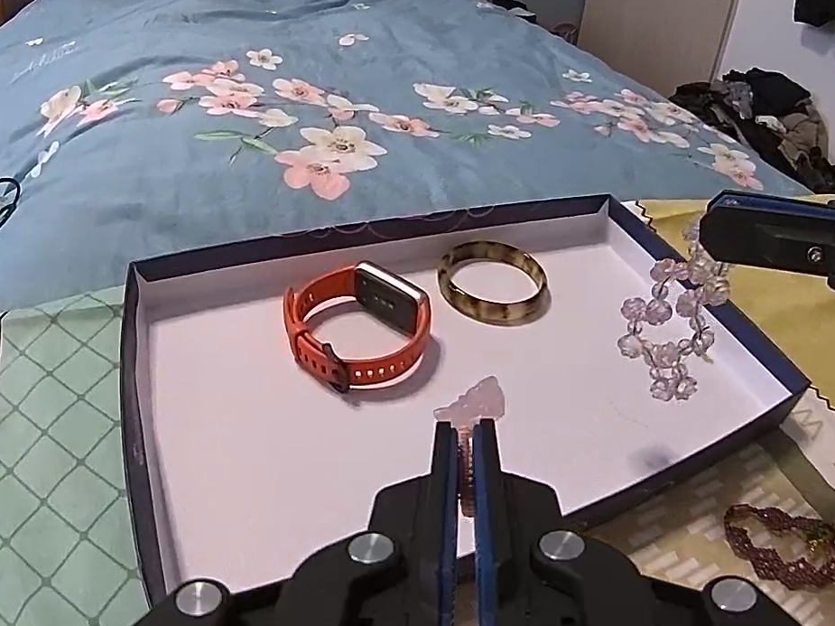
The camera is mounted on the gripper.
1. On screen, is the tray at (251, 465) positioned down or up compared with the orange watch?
Down.
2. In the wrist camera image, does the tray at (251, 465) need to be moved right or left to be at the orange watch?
Right.
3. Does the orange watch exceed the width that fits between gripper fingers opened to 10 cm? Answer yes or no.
No.
